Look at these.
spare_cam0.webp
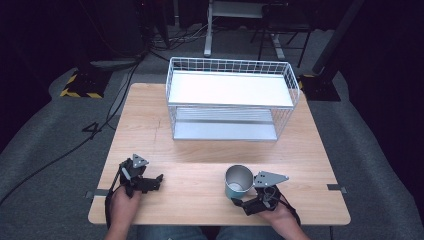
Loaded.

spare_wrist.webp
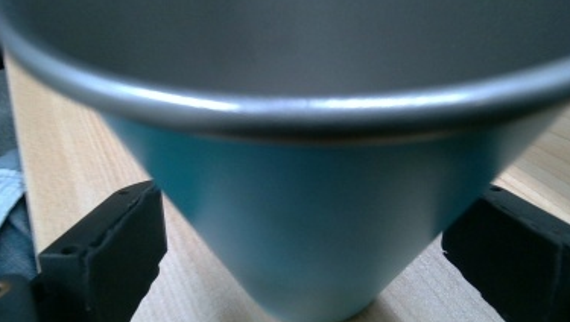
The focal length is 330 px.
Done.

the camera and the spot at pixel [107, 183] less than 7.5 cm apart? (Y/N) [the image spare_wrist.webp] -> N
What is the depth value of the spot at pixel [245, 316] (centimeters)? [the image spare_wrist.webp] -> Approximately 12.4 cm
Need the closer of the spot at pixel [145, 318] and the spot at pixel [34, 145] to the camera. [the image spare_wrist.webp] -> The spot at pixel [145, 318]
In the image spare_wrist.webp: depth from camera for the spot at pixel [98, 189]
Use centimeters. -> Approximately 16.5 cm
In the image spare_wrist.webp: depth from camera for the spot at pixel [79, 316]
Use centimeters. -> Approximately 5.8 cm
